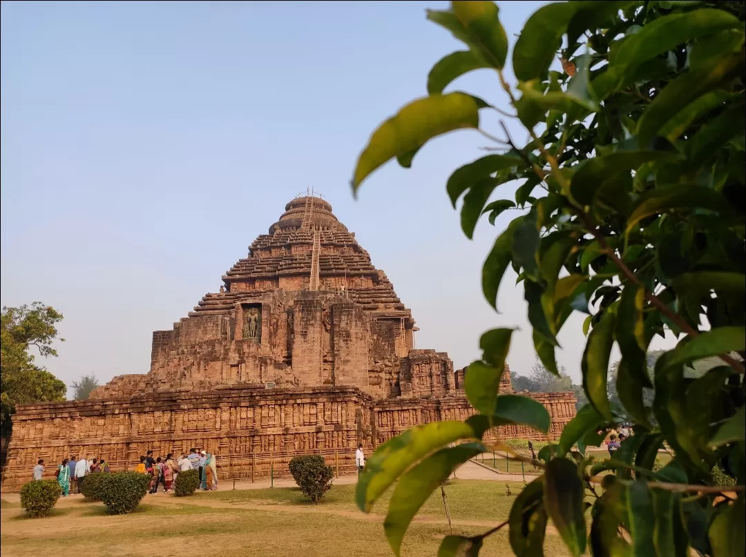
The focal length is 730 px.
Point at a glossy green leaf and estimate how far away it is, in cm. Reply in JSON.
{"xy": [415, 130], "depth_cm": 45.8}
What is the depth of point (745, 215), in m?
0.470
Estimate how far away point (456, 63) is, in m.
0.468
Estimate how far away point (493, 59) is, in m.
0.462
